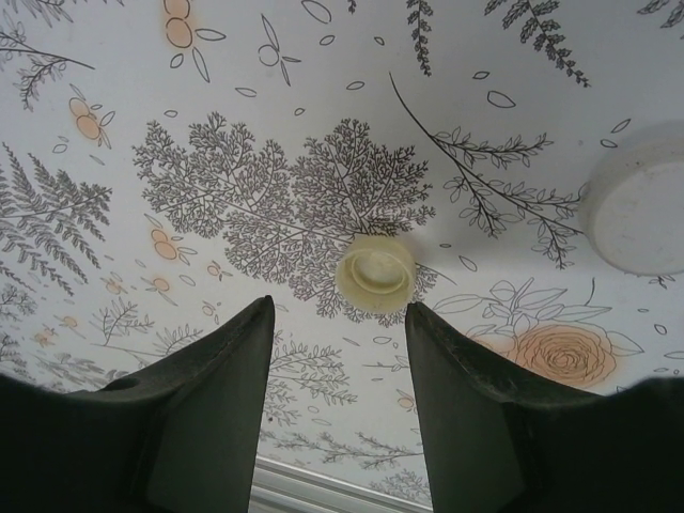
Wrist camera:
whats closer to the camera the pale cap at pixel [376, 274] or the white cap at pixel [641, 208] The white cap
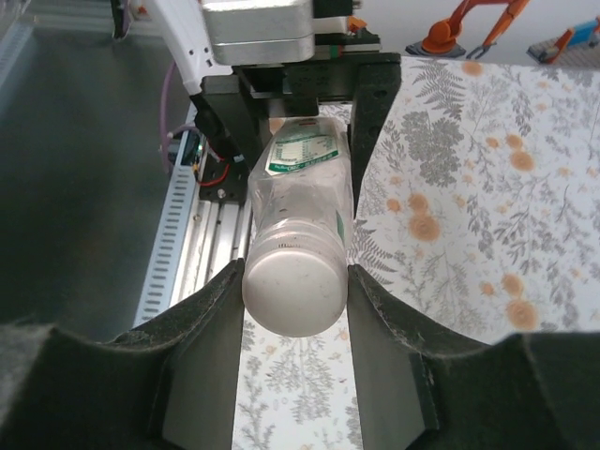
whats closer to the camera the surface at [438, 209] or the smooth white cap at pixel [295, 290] The smooth white cap at pixel [295, 290]
